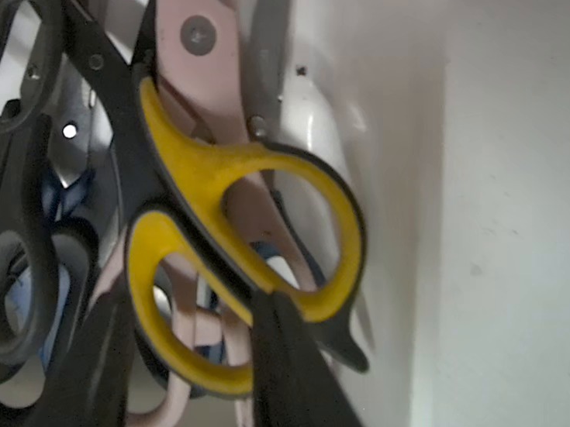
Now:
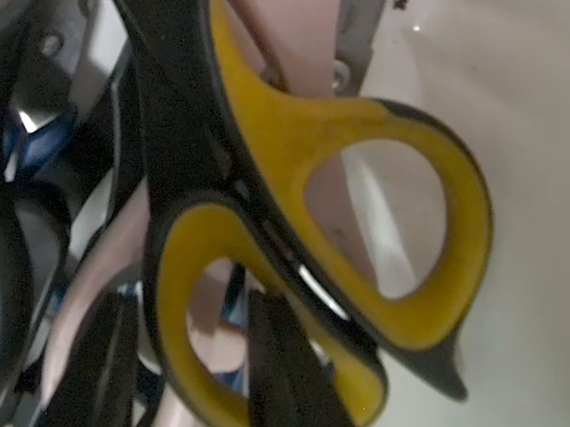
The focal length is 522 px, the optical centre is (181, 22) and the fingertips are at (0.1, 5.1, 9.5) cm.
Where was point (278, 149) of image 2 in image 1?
[190, 177]
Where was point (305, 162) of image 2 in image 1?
[210, 183]
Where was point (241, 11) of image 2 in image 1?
[174, 93]
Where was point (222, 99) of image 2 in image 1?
[148, 144]
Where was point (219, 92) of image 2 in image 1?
[146, 140]
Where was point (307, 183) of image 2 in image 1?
[221, 198]
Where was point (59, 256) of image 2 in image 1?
[89, 267]
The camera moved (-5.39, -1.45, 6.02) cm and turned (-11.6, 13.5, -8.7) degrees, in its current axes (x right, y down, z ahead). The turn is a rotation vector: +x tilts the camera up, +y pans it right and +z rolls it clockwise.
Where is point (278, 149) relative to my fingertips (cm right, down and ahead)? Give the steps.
Same point in image 1: (190, 177)
Lens distortion: small
Without the rotation = (190, 177) rotated by (11.6, -13.5, 8.7) degrees = (52, 60)
Shift in x = 52 - 278 = -226 px
Pixels from centre = 52 - 181 = -129 px
Depth = (focal length * move right - pixels from centre * move ahead) / shift = (522 * (-5.39) - (-129) * 6.02) / (-226) = (-2813.58 - (-776.58)) / (-226) = -2037 / (-226) = 9.0 cm
Right of the camera ~ 1.7 cm
Down from the camera ~ 2.0 cm
From the fingertips = (right, down, depth) - fingertips = (1.7, 2.0, 9.0) - (0.1, 5.1, 9.5) = (1.6, -3.1, -0.5) cm
Between the fingers? no
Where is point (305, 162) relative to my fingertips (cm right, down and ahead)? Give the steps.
Same point in image 1: (210, 183)
Lens distortion: small
Without the rotation = (210, 183) rotated by (11.6, -13.5, 8.7) degrees = (71, 68)
Shift in x = 71 - 305 = -234 px
Pixels from centre = 71 - 181 = -110 px
Depth = (focal length * move right - pixels from centre * move ahead) / shift = (522 * (-5.39) - (-110) * 6.02) / (-234) = (-2813.58 - (-662.2)) / (-234) = -2151.38 / (-234) = 9.2 cm
Right of the camera ~ 2.2 cm
Down from the camera ~ 2.3 cm
From the fingertips = (right, down, depth) - fingertips = (2.2, 2.3, 9.2) - (0.1, 5.1, 9.5) = (2.1, -2.8, -0.3) cm
Between the fingers? no
